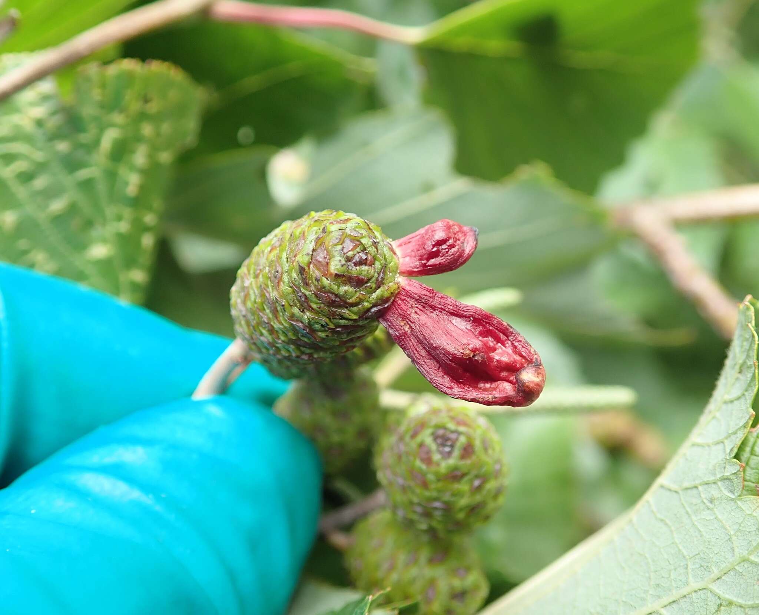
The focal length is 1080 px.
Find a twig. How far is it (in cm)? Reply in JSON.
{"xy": [541, 403], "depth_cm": 12.2}
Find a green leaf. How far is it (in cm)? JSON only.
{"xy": [430, 194], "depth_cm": 15.2}
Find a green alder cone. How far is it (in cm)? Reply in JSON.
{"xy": [312, 291], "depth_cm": 8.3}
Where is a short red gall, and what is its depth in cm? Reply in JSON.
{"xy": [436, 248], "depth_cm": 8.4}
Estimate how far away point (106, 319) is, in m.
0.104
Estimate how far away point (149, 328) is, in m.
0.106
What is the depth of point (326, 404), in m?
0.104
